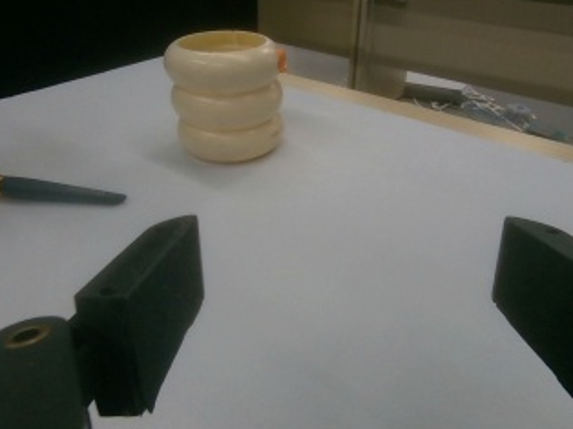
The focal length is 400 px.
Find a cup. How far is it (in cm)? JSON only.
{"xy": [225, 64], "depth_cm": 31.7}
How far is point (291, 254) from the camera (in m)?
0.275
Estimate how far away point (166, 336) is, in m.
0.079
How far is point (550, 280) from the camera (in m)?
0.081
